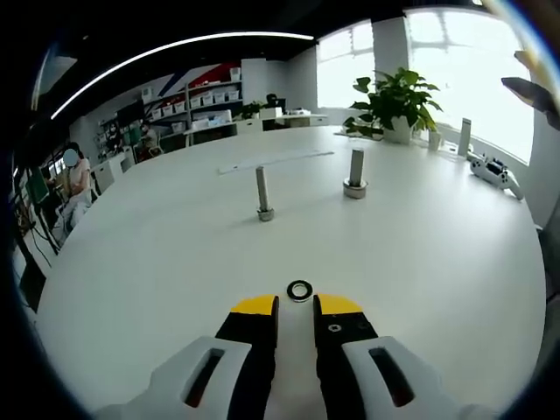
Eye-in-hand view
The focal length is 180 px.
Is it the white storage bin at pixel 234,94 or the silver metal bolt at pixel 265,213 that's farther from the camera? white storage bin
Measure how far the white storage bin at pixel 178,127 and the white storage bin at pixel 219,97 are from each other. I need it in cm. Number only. 138.3
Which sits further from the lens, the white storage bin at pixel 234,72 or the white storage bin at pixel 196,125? white storage bin at pixel 234,72
